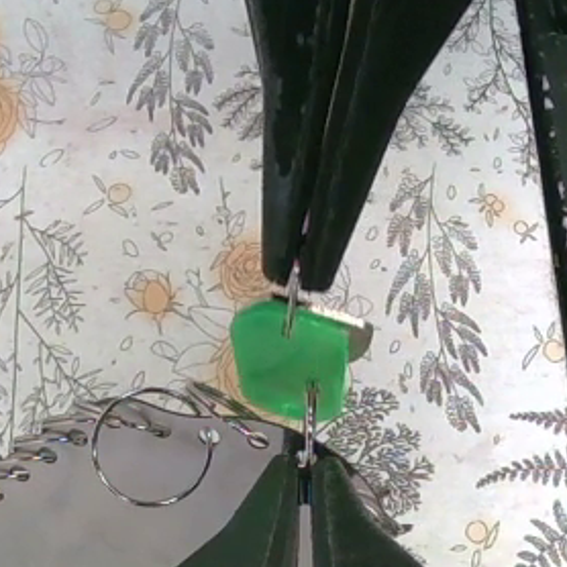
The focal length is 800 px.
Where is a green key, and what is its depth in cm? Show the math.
Pixel: (278, 364)
Endpoints: (235, 356), (347, 364)
Size in the image = √((347 − 235)² + (364 − 356)²) = 112 px
Real size ≈ 2.1 cm
Depth = focal length × real size / size in the image = 800 × 2.1 / 112 = 15.0 cm
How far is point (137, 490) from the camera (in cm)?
16.0
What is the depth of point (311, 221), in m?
0.12
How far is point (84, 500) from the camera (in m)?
0.17
